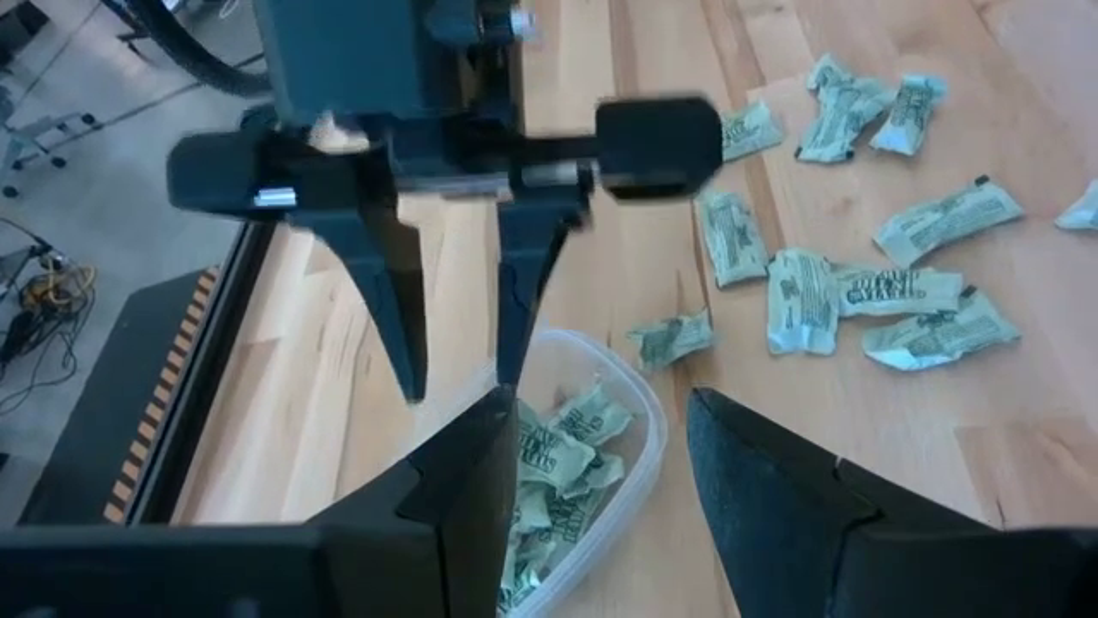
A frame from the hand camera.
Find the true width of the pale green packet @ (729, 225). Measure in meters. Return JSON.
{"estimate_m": 0.029}

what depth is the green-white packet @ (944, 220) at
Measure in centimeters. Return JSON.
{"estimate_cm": 25.9}

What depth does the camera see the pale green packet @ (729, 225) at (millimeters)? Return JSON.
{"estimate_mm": 301}

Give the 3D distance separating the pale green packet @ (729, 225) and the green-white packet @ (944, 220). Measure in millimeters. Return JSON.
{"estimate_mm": 98}

